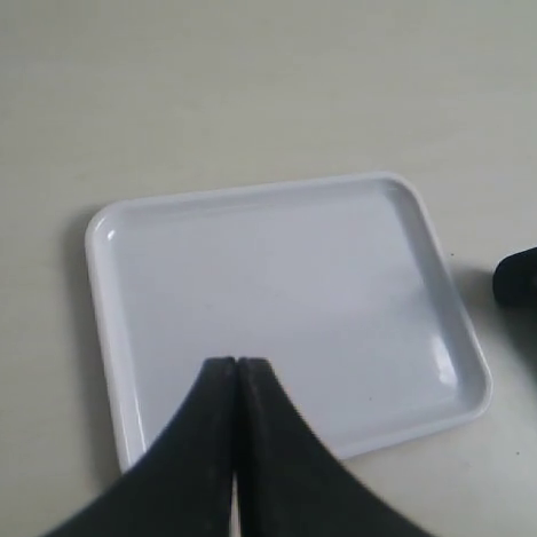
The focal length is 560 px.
> Exercise: find the lateral displacement from the fingertips to the white tray at x=318, y=277. I need it in inches. Round it.
right 2
> Would the gripper still be short of the white tray at x=318, y=277 after advancing 20 in in the direction it points? (Y/N)
N.
